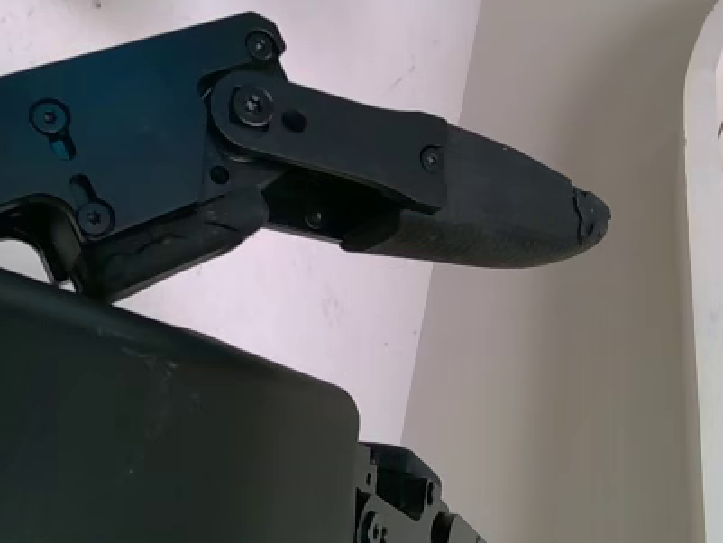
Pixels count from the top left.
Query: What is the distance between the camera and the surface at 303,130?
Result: ~0.089 meters
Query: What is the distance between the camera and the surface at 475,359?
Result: ~0.636 meters
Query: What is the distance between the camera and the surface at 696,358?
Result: ~0.467 meters
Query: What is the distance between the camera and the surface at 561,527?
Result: ~0.556 meters
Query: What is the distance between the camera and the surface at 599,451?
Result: ~0.571 meters
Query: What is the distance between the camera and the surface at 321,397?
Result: ~0.088 meters
